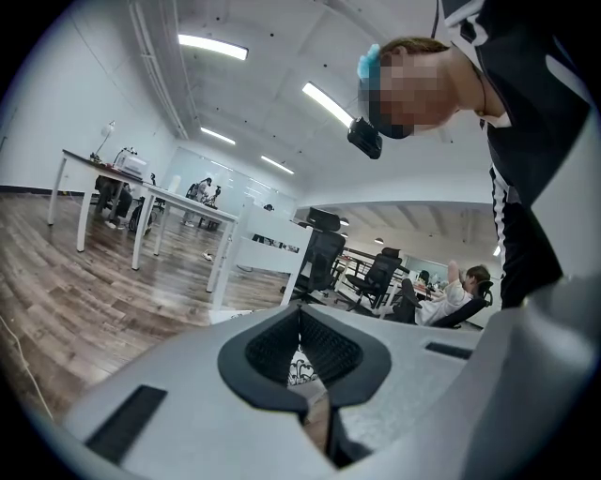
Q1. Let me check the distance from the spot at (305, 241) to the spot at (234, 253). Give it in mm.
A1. 337 millimetres

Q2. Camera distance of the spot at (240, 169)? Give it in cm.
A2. 481.7 centimetres

